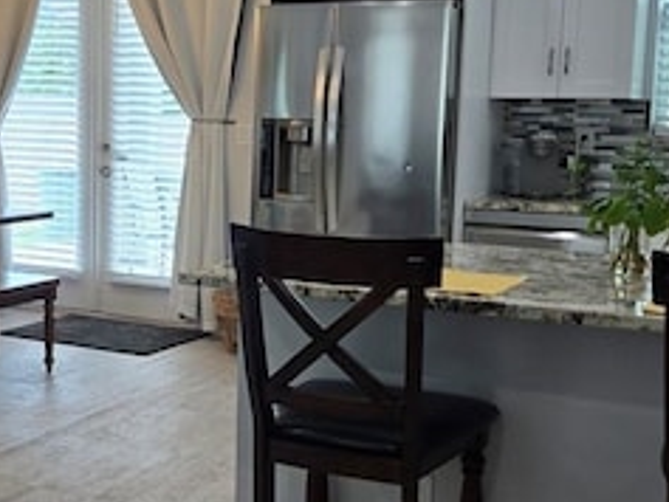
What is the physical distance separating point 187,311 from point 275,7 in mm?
1822

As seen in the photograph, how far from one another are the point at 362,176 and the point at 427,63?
0.54 metres

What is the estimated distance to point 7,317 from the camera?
21.5 feet

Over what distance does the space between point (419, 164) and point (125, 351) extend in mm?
1769

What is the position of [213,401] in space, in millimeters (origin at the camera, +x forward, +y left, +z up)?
(4850, 501, -623)

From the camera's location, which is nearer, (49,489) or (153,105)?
(49,489)

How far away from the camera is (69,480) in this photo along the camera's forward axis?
12.5 ft

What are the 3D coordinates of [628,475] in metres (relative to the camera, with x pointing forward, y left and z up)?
(2.61, -0.61, -0.47)

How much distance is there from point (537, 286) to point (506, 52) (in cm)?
267

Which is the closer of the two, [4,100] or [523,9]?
[523,9]

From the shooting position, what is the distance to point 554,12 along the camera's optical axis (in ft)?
16.7

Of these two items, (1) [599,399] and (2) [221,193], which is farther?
(2) [221,193]

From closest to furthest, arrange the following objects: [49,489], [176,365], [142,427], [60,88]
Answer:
[49,489]
[142,427]
[176,365]
[60,88]

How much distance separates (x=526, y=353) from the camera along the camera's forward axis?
2.67 metres

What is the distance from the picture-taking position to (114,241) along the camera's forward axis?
6.55m

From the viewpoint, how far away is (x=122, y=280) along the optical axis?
6.55 m

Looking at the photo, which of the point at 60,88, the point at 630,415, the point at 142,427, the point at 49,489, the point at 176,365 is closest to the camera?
the point at 630,415

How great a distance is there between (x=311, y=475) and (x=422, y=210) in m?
2.29

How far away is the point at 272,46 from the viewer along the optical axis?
5137mm

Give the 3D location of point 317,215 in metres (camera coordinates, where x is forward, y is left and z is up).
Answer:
(5.12, 0.08, 0.15)

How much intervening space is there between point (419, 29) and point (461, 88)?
301 millimetres

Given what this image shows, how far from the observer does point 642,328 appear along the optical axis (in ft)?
7.85

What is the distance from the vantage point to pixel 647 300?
8.36 feet
